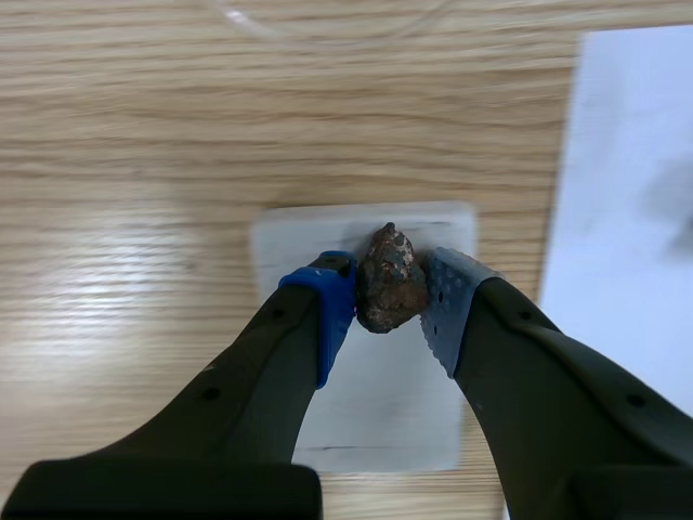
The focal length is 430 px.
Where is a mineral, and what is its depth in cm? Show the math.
Position in the image: (390, 277)
Opposite edges: (356, 278), (426, 278)
Apparent size = 426 − 356 = 70 px
Actual size ≈ 2.0 cm
Depth = focal length × actual size ÷ apparent size = 430 × 2.0 ÷ 70 = 12.3 cm
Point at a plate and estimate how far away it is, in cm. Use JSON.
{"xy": [374, 417], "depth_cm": 13.8}
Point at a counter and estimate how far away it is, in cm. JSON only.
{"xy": [130, 217], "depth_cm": 12.4}
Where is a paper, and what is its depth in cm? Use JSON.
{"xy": [640, 217], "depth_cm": 11.9}
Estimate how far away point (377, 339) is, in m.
0.123
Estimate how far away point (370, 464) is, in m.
0.150
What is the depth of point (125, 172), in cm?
11.8
